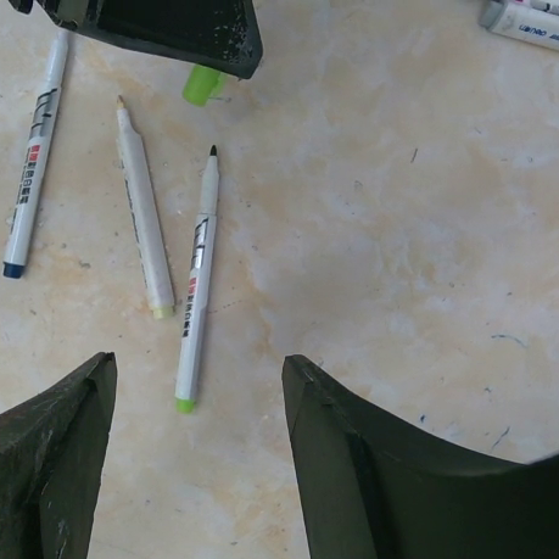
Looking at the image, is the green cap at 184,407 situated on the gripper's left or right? Left.
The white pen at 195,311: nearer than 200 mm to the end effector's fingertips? Yes.
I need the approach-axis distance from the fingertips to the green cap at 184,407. Approximately 1.2 in.
